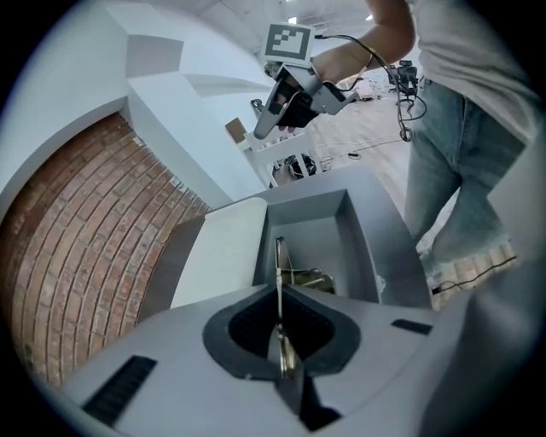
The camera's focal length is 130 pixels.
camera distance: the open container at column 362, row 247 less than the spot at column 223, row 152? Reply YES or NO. YES
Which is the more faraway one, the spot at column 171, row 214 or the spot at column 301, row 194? the spot at column 171, row 214
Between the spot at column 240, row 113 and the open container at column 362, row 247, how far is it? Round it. 191 centimeters
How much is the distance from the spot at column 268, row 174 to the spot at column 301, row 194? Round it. 66 centimeters
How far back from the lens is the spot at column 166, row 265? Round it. 39 centimeters
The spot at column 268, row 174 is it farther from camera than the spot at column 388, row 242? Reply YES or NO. YES
